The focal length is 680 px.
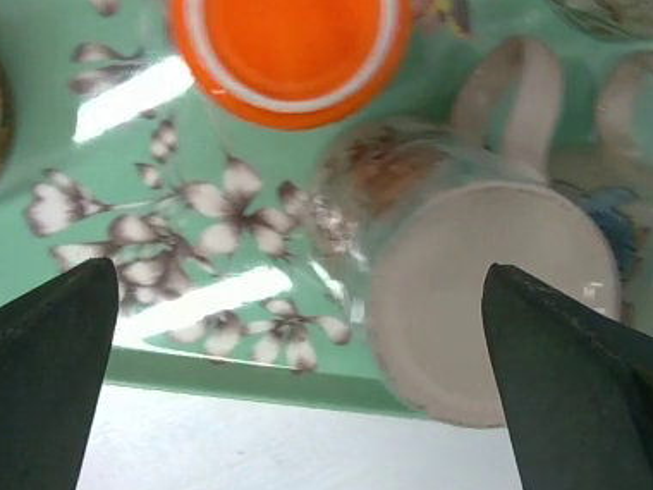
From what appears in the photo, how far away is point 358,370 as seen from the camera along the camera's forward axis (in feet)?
1.136

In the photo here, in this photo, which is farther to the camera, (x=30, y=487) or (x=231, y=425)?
(x=231, y=425)

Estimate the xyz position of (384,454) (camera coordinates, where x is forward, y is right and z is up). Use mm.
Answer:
(363, 30, -109)

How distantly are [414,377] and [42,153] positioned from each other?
206mm

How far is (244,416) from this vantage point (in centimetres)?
35.1

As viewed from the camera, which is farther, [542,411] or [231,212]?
[231,212]

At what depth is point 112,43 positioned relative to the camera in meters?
0.296

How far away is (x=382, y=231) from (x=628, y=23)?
15.7 centimetres

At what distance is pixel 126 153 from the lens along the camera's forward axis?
308 millimetres

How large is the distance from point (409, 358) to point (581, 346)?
9.9 centimetres

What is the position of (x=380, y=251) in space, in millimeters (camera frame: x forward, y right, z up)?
(190, 15, -2)

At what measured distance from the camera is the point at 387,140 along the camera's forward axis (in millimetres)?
265

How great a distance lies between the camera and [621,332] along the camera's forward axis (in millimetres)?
103

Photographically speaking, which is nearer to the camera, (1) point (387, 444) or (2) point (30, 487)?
(2) point (30, 487)

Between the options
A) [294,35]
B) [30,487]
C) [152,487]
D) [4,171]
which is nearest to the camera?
[30,487]

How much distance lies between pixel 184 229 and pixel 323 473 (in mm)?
149

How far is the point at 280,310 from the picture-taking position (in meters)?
0.334

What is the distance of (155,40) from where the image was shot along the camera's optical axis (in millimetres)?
297

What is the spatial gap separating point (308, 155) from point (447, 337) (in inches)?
5.74

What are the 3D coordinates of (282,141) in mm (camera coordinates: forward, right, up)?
(313, -21, 48)

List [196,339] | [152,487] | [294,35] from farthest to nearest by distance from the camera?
[152,487] → [196,339] → [294,35]

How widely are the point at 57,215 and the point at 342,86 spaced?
0.532 ft

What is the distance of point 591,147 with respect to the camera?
0.312 m
